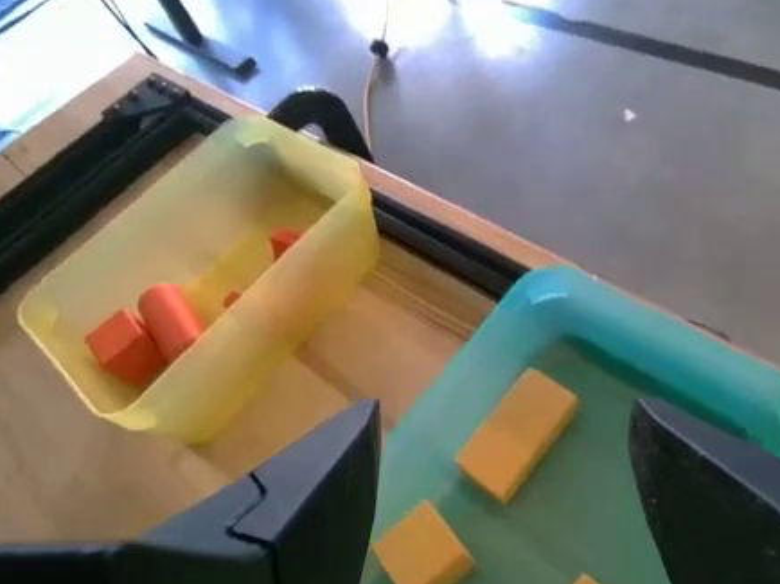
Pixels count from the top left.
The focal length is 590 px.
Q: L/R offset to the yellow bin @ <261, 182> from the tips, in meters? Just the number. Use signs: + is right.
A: -0.150
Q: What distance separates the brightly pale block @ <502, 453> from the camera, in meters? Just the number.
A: 0.276
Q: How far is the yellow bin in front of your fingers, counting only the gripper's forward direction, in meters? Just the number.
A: 0.326
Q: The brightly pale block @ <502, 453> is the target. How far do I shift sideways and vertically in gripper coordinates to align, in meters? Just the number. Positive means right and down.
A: [0.011, 0.099]
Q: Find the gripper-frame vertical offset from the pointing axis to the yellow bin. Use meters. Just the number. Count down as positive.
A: -0.004
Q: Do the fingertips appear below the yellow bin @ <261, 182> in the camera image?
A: yes
